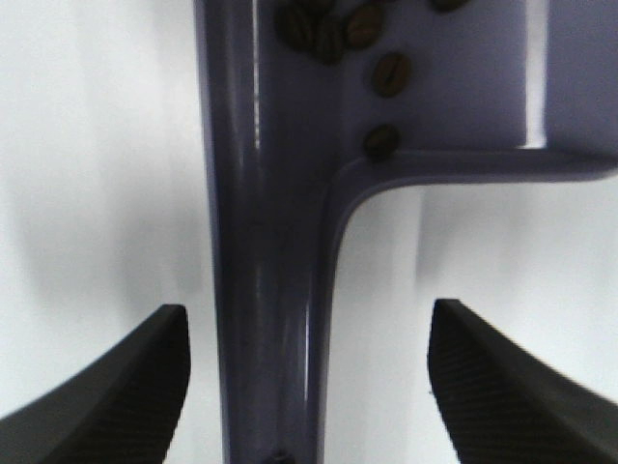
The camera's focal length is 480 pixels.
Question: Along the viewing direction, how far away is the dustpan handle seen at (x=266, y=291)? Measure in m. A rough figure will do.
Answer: Roughly 0.14 metres.

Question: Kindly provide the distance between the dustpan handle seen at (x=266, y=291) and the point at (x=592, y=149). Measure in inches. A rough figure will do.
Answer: approx 4 inches

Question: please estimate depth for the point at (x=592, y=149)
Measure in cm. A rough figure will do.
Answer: Approximately 13 centimetres.

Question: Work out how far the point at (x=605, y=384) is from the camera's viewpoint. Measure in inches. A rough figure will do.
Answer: About 6 inches from the camera.

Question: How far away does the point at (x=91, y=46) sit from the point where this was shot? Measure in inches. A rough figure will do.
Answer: That's 4 inches.

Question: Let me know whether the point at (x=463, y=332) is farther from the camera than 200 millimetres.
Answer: no

